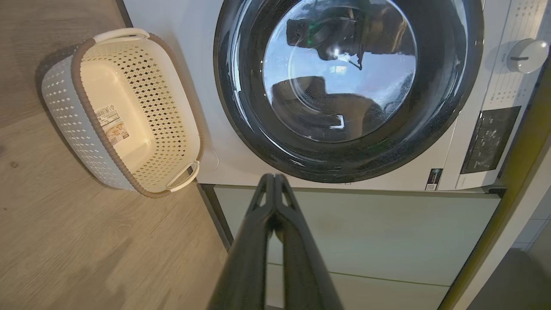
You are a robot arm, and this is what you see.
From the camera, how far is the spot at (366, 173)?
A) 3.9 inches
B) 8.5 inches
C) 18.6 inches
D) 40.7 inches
C) 18.6 inches
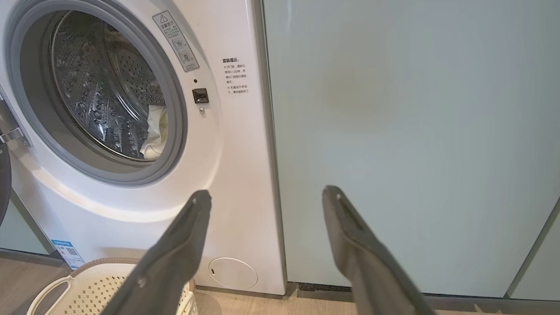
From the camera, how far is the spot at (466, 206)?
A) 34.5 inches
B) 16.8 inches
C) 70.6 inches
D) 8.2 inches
B) 16.8 inches
